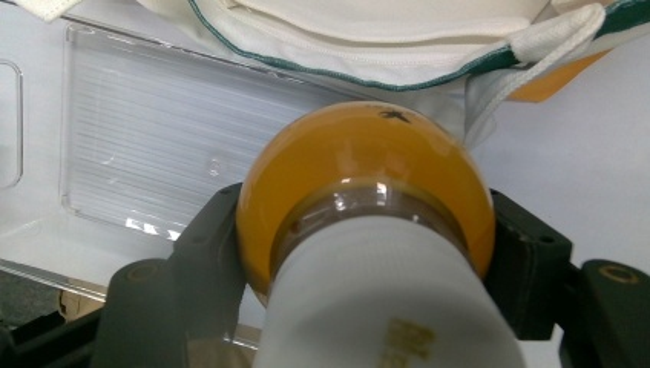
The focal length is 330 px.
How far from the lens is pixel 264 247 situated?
0.265ft

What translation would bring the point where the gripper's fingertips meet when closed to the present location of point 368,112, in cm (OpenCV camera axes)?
(0.2, -2.4, -3.1)

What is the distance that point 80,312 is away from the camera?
0.417 metres

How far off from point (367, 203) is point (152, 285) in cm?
4.6

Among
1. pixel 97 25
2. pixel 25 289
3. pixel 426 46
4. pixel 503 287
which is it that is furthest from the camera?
pixel 25 289

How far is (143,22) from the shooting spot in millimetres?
232

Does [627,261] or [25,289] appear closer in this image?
[627,261]

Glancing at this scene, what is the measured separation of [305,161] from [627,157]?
0.821 feet

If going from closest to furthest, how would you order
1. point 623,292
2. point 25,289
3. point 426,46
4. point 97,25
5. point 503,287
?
point 623,292 → point 503,287 → point 426,46 → point 97,25 → point 25,289

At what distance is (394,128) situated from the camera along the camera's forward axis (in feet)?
0.257

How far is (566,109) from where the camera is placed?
0.216m

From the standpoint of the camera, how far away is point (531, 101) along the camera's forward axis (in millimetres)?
217

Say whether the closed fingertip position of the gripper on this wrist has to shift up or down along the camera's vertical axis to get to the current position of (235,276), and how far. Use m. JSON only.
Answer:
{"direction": "down", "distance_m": 0.018}

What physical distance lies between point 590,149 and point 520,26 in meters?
0.134

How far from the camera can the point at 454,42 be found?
14.3cm

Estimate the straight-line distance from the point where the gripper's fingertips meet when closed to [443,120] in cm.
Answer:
14.5

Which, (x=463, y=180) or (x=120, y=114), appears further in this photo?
(x=120, y=114)

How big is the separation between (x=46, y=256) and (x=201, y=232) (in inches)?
12.23

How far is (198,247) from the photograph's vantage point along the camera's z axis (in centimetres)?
7.5

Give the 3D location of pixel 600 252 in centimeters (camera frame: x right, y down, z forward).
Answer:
(19.9, 5.0, 23.9)

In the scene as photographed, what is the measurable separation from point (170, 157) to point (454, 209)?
0.235 m

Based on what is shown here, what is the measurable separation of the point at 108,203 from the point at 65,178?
4.1 cm

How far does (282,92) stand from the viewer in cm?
23.4

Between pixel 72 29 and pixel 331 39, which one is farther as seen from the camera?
pixel 72 29

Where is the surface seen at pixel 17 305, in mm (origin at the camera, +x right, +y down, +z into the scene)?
(-1168, 466, 1263)

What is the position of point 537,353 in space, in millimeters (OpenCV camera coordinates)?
(172, 137, 267)

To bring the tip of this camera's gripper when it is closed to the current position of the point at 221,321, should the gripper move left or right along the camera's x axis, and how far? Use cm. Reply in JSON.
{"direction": "left", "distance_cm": 3.3}
